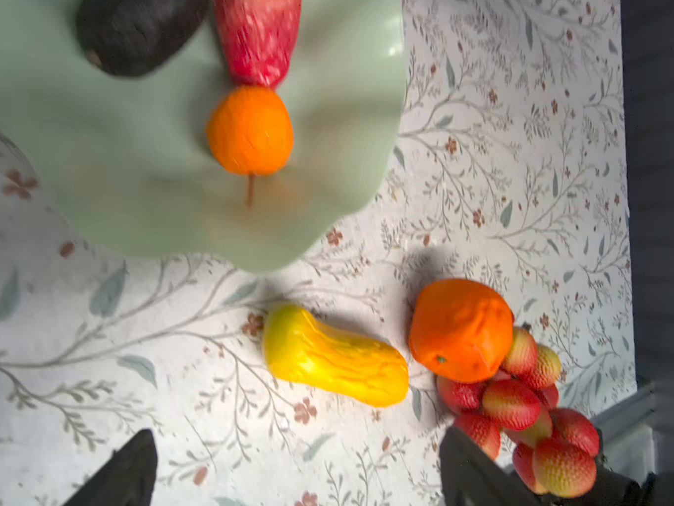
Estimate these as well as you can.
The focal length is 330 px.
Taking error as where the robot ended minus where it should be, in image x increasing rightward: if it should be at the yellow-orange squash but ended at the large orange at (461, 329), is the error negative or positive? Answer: Positive
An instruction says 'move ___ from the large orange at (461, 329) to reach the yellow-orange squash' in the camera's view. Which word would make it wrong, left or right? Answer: Right
